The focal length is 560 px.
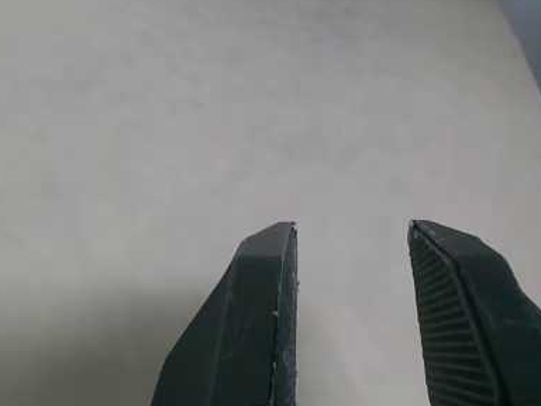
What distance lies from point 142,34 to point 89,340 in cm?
14.3

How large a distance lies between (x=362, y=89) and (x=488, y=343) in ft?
0.56

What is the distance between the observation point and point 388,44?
0.832ft

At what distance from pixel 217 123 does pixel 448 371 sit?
5.44 inches

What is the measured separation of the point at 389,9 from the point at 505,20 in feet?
0.22

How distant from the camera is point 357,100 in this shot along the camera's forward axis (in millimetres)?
217

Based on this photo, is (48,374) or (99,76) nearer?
(48,374)

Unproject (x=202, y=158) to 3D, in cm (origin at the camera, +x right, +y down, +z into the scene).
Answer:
(-2.2, -1.4, 18.2)

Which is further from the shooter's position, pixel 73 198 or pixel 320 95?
pixel 320 95

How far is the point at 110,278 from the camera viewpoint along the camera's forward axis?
0.14 m

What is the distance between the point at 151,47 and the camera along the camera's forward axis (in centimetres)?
22.6

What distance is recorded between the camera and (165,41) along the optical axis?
0.757 feet

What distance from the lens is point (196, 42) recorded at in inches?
9.15

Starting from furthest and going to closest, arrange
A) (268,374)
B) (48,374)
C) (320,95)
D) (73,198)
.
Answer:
(320,95)
(73,198)
(48,374)
(268,374)

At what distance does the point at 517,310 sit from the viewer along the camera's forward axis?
6.7 centimetres

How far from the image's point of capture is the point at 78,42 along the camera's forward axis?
223mm

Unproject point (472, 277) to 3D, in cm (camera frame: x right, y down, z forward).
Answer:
(2.7, 1.0, 7.2)

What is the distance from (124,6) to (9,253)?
5.56 inches

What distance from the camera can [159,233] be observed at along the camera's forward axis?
158 mm

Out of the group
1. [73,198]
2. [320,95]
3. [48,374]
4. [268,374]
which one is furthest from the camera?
[320,95]

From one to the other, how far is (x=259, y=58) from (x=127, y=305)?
0.416ft

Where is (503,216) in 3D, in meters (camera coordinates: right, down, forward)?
(0.079, 0.005, 0.184)

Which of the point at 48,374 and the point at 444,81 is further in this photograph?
the point at 444,81
